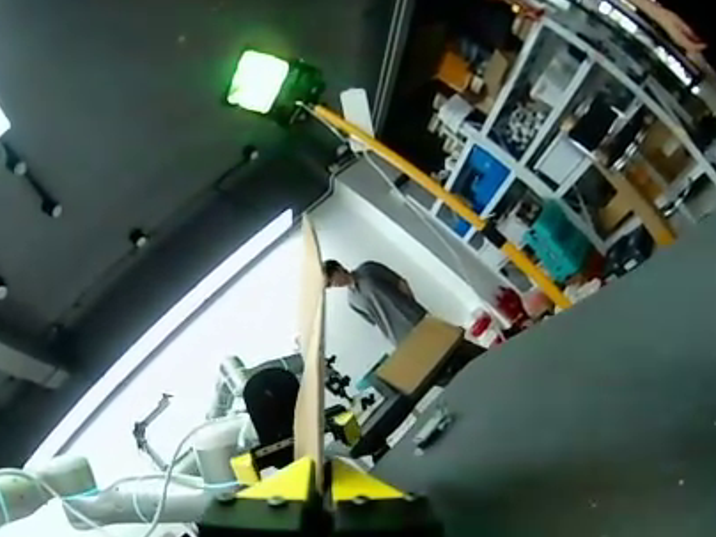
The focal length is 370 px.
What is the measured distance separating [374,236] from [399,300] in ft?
3.25

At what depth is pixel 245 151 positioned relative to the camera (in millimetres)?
3548

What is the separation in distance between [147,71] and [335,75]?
6.294 feet

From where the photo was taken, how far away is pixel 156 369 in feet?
9.97

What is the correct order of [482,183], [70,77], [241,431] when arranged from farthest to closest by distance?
[482,183]
[70,77]
[241,431]

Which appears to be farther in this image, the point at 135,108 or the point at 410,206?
the point at 410,206

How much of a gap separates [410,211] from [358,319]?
4.219 feet

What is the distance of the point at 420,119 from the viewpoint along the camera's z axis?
3695 millimetres

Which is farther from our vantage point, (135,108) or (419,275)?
(419,275)

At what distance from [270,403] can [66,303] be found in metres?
3.53

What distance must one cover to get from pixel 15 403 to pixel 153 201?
270.7 centimetres

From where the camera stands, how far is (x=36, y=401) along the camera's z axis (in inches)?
101.11

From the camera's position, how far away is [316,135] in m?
3.92

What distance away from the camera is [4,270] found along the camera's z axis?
6.177 feet

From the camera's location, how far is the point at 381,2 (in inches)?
108.39

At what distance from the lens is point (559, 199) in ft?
8.19

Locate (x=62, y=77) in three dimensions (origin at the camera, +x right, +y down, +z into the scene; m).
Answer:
(-1.704, -1.261, 1.497)

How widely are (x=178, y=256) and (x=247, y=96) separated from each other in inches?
105.02

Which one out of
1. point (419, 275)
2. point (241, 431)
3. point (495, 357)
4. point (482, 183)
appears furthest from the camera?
point (419, 275)

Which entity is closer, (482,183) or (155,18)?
(155,18)

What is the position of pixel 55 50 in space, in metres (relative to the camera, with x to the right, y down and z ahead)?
(-1.651, -1.368, 1.329)

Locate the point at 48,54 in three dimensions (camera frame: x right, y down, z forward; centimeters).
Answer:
(-168.4, -134.4, 130.4)

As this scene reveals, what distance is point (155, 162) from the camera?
8.823ft
